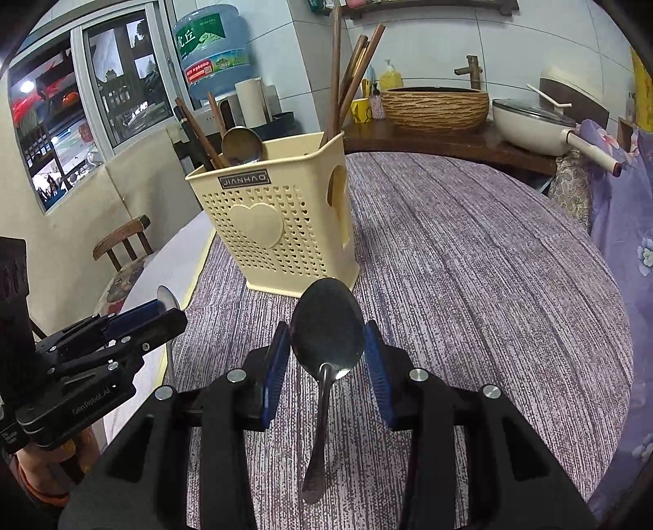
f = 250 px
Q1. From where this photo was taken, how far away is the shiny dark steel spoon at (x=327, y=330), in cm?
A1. approx. 11.9 centimeters

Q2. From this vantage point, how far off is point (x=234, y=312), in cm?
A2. approx. 27.5 centimeters

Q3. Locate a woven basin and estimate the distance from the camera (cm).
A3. (x=437, y=106), 55.0 centimeters

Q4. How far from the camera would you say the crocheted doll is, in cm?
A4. no crocheted doll visible

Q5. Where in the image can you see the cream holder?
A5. (x=278, y=220)

